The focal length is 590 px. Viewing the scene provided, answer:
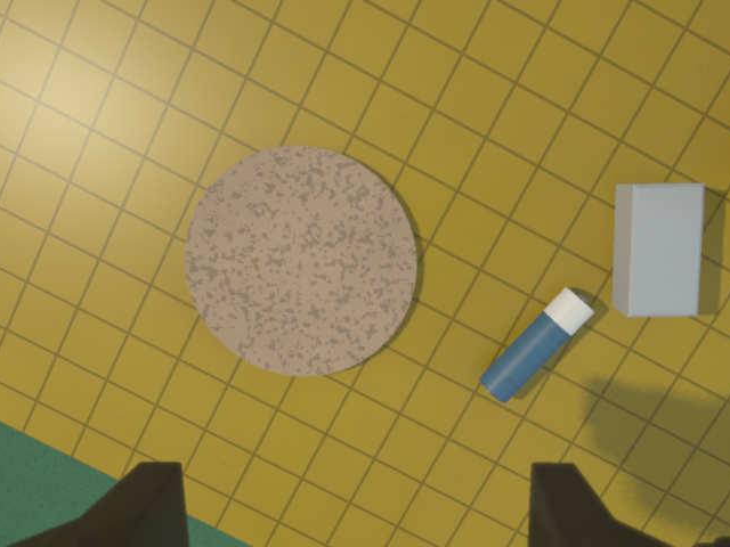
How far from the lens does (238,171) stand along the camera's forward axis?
9.14 inches

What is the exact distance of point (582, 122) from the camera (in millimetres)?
220

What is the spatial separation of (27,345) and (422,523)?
0.595 feet

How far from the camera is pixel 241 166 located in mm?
232

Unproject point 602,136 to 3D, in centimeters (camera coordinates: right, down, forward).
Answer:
(9.0, -5.2, 22.0)

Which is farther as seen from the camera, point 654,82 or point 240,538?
point 240,538

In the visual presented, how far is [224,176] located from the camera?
23.3 centimetres

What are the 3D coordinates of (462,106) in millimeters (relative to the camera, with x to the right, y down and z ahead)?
(37, -64, 223)

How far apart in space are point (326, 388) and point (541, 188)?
0.118 metres

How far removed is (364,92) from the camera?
0.226 meters

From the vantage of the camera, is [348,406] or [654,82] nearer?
[654,82]

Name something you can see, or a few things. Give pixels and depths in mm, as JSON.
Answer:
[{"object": "coaster", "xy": [300, 260], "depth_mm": 235}, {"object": "battery", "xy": [536, 344], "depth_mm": 221}, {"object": "block", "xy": [657, 248], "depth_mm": 203}]

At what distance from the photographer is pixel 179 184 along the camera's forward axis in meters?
0.240

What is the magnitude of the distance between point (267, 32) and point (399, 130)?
2.42 inches

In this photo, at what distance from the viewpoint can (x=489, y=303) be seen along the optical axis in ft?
0.769

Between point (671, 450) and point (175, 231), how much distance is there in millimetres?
221

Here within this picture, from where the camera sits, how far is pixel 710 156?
0.217 metres
